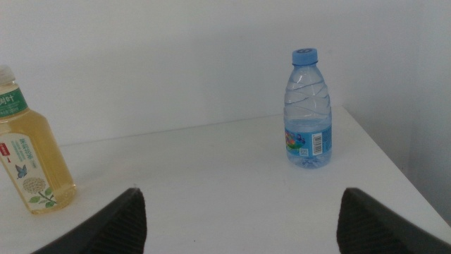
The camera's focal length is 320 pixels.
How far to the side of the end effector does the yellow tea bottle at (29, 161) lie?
left 268 mm

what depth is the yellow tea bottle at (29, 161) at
~426 mm

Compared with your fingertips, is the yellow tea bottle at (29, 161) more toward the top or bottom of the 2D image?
top

